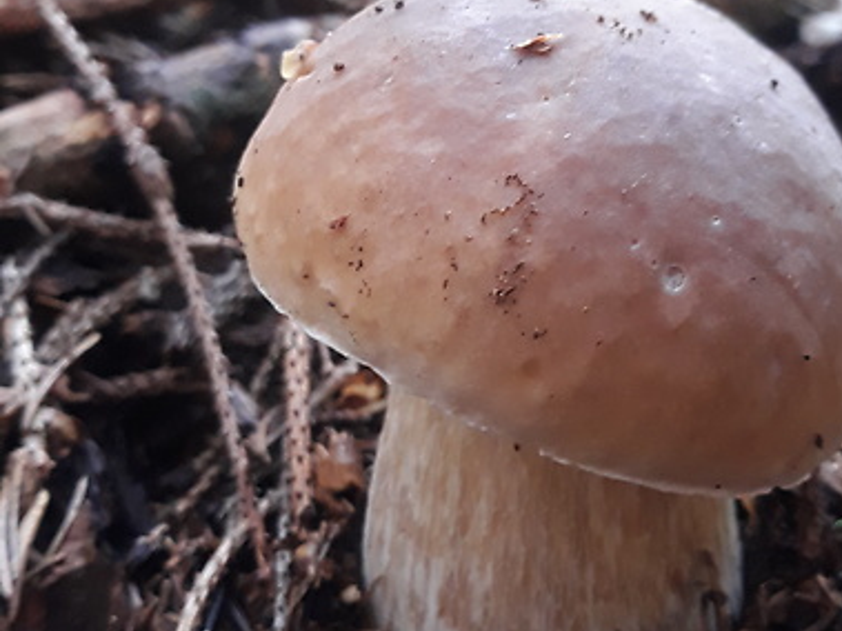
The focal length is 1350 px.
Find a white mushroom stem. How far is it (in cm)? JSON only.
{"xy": [529, 572], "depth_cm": 18.6}
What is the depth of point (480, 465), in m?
0.183
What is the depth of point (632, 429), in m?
0.151
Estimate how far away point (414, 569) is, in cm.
19.2
